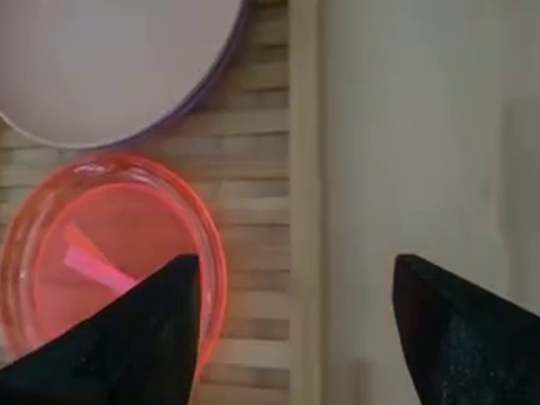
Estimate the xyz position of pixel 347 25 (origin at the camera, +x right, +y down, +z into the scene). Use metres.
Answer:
(0.045, -0.103, 0.312)

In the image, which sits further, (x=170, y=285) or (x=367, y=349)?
(x=367, y=349)

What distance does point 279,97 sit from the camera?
312 millimetres

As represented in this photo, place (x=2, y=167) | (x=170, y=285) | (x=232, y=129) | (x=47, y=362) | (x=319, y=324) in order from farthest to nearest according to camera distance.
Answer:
(x=2, y=167)
(x=232, y=129)
(x=319, y=324)
(x=170, y=285)
(x=47, y=362)

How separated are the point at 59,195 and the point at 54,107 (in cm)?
5.6

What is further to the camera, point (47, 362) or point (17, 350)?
point (17, 350)

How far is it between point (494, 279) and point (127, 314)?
0.245 m

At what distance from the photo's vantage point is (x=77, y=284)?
337 millimetres

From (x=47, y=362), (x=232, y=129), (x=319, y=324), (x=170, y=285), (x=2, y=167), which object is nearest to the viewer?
(x=47, y=362)

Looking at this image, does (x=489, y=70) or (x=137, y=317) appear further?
(x=489, y=70)

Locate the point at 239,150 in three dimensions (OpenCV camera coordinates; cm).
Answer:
(-1.8, -3.0, 31.6)

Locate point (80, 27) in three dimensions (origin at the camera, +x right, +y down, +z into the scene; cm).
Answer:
(-12.4, -11.4, 34.6)

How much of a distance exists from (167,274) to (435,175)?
8.86 inches

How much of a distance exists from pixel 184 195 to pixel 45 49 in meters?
0.140

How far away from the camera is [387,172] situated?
0.980 ft

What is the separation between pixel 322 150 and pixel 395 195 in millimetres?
47

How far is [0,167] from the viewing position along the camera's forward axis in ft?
1.197

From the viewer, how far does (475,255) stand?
11.15 inches

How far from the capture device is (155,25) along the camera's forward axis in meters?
0.328

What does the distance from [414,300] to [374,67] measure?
232mm

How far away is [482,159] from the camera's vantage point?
28.6 cm

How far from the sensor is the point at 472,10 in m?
0.294

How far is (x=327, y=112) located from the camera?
31.0 cm
